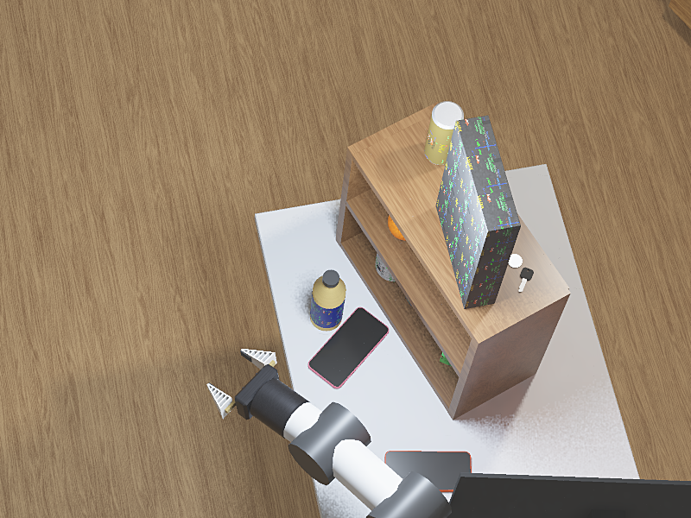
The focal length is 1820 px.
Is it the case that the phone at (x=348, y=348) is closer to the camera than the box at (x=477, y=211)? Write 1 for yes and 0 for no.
0
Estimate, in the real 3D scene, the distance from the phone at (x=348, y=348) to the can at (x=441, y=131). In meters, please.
0.53 m
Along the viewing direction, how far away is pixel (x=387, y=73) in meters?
4.44 m
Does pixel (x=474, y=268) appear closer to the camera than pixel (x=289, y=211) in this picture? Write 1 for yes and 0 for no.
1
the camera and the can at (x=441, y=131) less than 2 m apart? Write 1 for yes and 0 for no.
0
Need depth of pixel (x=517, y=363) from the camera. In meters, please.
3.20 m
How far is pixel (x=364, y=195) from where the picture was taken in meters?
3.25 m
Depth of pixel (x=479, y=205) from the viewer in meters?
2.73 m
